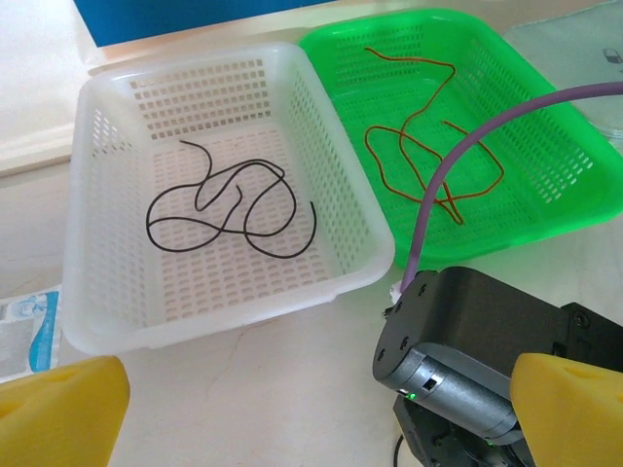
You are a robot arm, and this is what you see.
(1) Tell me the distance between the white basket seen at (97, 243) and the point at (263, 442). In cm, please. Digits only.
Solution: 22.8
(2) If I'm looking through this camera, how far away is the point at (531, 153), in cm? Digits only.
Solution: 45.7
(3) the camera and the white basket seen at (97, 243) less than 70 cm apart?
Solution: yes
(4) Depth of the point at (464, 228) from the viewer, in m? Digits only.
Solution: 0.443
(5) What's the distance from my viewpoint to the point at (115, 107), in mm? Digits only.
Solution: 458
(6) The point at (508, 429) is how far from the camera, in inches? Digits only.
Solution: 6.0
